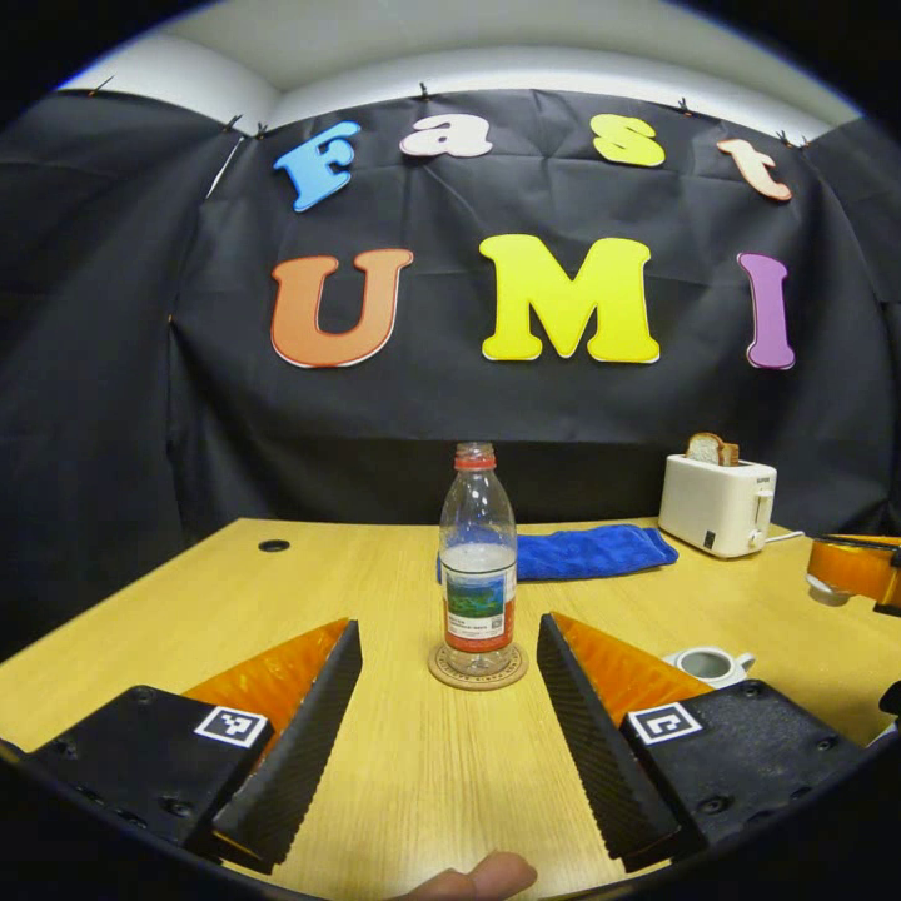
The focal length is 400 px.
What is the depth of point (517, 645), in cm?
32.8
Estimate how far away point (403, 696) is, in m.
0.255
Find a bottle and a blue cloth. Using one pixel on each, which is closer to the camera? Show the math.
Bottle: at (477, 514), depth ~ 27.0 cm
Blue cloth: at (616, 548), depth ~ 52.0 cm
Depths: 27.0 < 52.0
Closer: bottle
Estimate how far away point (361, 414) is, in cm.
68.8
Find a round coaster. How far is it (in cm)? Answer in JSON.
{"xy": [477, 683], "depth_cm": 27.0}
